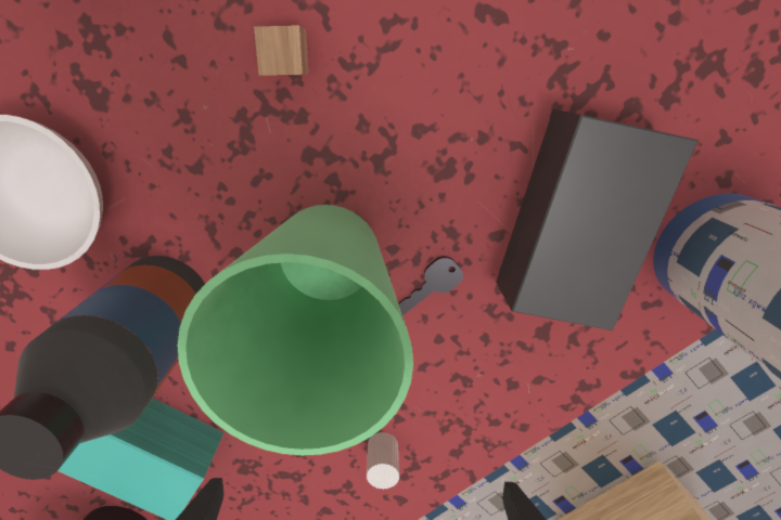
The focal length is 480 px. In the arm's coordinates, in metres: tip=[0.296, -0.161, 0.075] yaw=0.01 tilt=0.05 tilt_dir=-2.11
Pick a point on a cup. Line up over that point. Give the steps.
Cup: at (299, 338)
Spot straight below the gripper: (372, 271)
Offset right in the image: about -0.036 m
Offset up in the image: about -0.024 m
Image right, in the arm's axes = (cos(yaw), sin(yaw)) = (cos(0.01), sin(0.01)) = (1.000, 0.010)
Image up, in the arm's axes = (-sin(yaw), cos(yaw)) = (-0.010, 1.000)
Move = offset right * image right + offset up * image up = -0.036 * (1.000, 0.010) + (-0.024) * (-0.010, 1.000) = (-0.036, -0.024) m
Goal = tip + move = (0.296, -0.161) + (-0.036, -0.024) = (0.260, -0.185) m
Length of the move = sqrt((-0.036)^2 + (-0.024)^2) = 0.043 m
Lined up to begin with (within 0.02 m)? 0.043 >= 0.02, so no
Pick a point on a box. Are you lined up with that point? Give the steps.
Box: at (589, 218)
Spot straight below the gripper: (372, 271)
Offset right in the image: about 0.101 m
Offset up in the image: about 0.042 m
Image right, in the arm's axes = (cos(yaw), sin(yaw)) = (cos(0.01), sin(0.01)) = (1.000, 0.010)
Image up, in the arm's axes = (-sin(yaw), cos(yaw)) = (-0.010, 1.000)
Move = offset right * image right + offset up * image up = 0.101 * (1.000, 0.010) + 0.042 * (-0.010, 1.000) = (0.101, 0.043) m
Goal = tip + move = (0.296, -0.161) + (0.101, 0.043) = (0.397, -0.118) m
Length of the move = sqrt(0.101^2 + 0.043^2) = 0.110 m
Lined up (within 0.02 m)? 0.110 >= 0.02, so no
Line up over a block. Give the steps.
Block: at (281, 50)
Spot straight below the gripper: (372, 271)
Offset right in the image: about -0.043 m
Offset up in the image: about 0.113 m
Image right, in the arm's axes = (cos(yaw), sin(yaw)) = (cos(0.01), sin(0.01)) = (1.000, 0.010)
Image up, in the arm's axes = (-sin(yaw), cos(yaw)) = (-0.010, 1.000)
Move = offset right * image right + offset up * image up = -0.043 * (1.000, 0.010) + 0.113 * (-0.010, 1.000) = (-0.044, 0.113) m
Goal = tip + move = (0.296, -0.161) + (-0.044, 0.113) = (0.252, -0.048) m
Length of the move = sqrt((-0.044)^2 + 0.113^2) = 0.121 m
Lined up to begin with (within 0.02 m)? 0.121 >= 0.02, so no
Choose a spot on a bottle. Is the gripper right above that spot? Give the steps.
Bottle: at (92, 368)
Spot straight below the gripper: (372, 271)
Offset right in the image: about -0.111 m
Offset up in the image: about -0.008 m
Image right, in the arm's axes = (cos(yaw), sin(yaw)) = (cos(0.01), sin(0.01)) = (1.000, 0.010)
Image up, in the arm's axes = (-sin(yaw), cos(yaw)) = (-0.010, 1.000)
Move = offset right * image right + offset up * image up = -0.111 * (1.000, 0.010) + (-0.008) * (-0.010, 1.000) = (-0.111, -0.009) m
Goal = tip + move = (0.296, -0.161) + (-0.111, -0.009) = (0.185, -0.170) m
Length of the move = sqrt((-0.111)^2 + (-0.009)^2) = 0.111 m
Lined up (within 0.02 m)? 0.111 >= 0.02, so no
